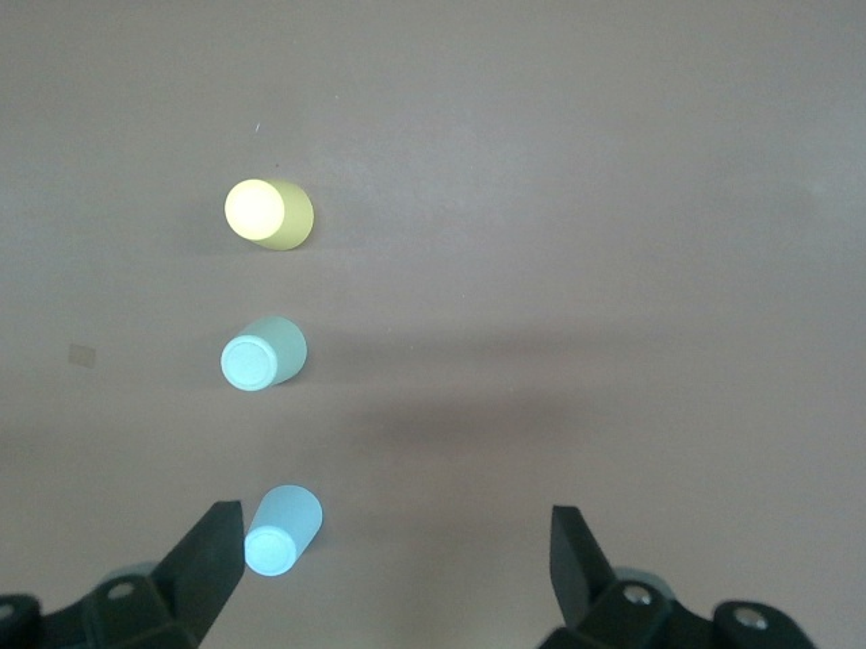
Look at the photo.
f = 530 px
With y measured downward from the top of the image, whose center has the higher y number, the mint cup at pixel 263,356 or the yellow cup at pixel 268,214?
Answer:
the mint cup
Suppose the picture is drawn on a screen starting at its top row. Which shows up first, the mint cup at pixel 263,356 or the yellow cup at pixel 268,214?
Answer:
the yellow cup
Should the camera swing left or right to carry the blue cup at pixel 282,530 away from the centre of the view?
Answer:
right
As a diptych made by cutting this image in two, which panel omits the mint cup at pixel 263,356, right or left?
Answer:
right
